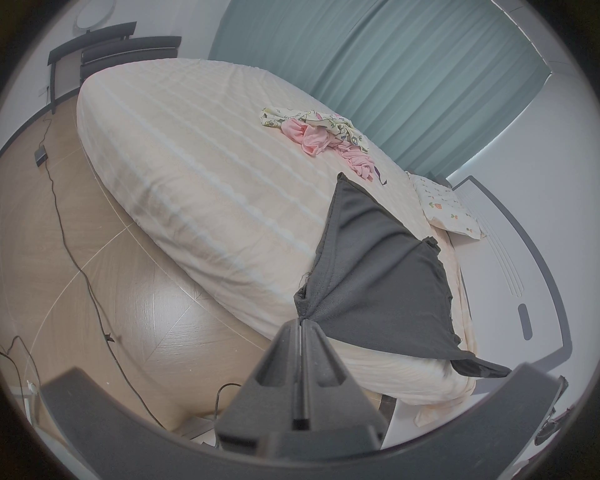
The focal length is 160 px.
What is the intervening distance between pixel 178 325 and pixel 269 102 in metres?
0.853

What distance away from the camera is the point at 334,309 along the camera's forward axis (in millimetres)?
196

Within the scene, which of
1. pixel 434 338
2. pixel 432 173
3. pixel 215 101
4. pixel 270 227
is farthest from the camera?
pixel 432 173

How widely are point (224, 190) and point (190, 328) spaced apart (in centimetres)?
47.0

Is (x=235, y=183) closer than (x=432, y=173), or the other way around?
(x=235, y=183)

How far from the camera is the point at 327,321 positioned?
0.191 metres

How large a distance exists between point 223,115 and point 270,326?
19.39 inches

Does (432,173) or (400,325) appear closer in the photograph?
(400,325)

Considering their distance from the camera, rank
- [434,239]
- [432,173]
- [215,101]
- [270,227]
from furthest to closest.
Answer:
1. [432,173]
2. [434,239]
3. [215,101]
4. [270,227]

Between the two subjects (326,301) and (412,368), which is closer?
(326,301)

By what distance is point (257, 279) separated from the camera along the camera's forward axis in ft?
0.685

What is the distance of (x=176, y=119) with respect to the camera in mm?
240

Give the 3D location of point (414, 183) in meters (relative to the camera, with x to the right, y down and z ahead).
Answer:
(0.845, -0.417, 1.004)

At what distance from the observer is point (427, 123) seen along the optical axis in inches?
40.87

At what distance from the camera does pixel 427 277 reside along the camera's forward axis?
0.409 meters

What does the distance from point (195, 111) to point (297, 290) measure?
45.2 cm

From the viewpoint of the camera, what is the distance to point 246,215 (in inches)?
8.76

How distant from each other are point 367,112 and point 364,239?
1.601 metres

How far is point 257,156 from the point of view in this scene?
0.302 metres

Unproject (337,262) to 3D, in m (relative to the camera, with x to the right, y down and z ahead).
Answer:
(0.059, 0.034, 0.243)

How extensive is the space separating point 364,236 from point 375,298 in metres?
0.127

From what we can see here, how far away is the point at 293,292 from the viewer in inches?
8.24

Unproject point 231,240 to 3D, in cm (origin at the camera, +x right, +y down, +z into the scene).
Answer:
(-8.8, 0.0, 20.3)
